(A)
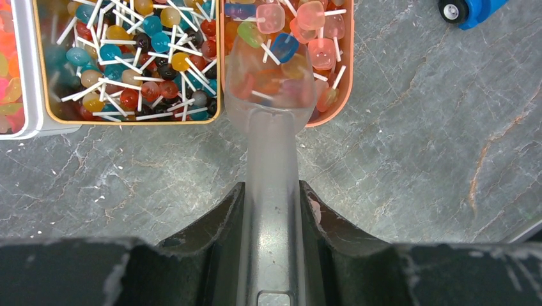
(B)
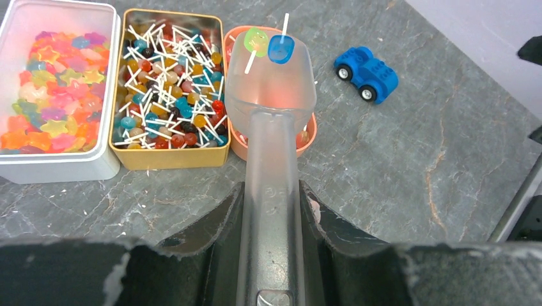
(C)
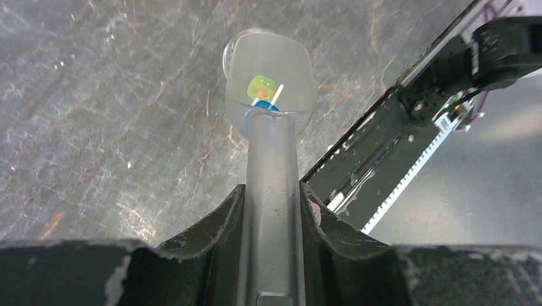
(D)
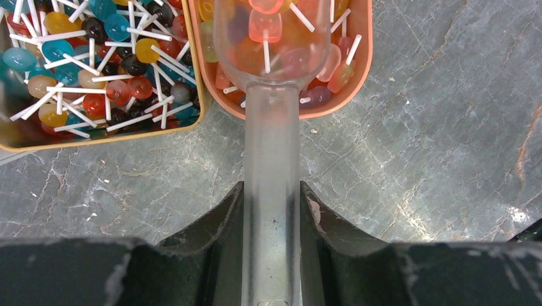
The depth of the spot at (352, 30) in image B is 485 mm.
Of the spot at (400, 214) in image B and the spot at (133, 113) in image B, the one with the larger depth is the spot at (400, 214) in image B.
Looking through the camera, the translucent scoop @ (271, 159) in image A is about 132 mm away.
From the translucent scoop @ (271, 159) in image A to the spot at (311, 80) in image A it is 82 mm.
